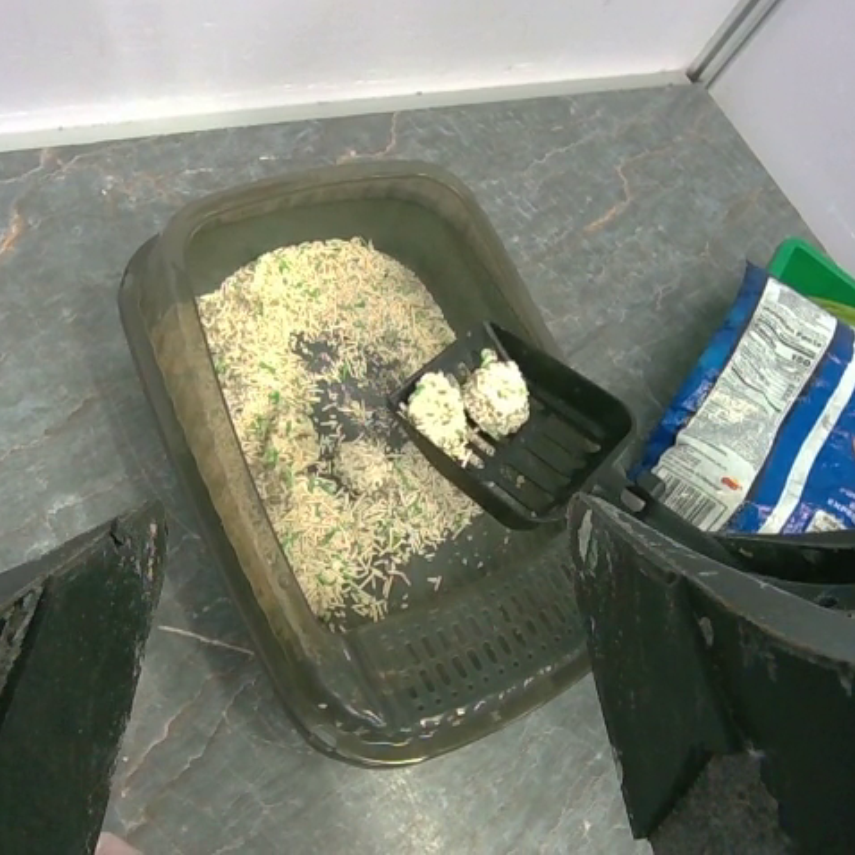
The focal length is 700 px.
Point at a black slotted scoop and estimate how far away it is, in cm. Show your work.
Pixel: (526, 474)
Opposite edges: (436, 356), (589, 487)
Size in pixels = √((589 − 436)² + (487 − 356)²) = 201 px
Actual size ≈ 11.2 cm
Distance from the camera = focal length × actual size ÷ size in pixels = 700 × 11.2 ÷ 201 = 39.0 cm
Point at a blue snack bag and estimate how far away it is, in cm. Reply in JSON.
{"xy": [796, 430], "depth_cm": 51.2}
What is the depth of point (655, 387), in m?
0.594
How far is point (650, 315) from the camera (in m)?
0.629
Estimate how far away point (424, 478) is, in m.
0.488
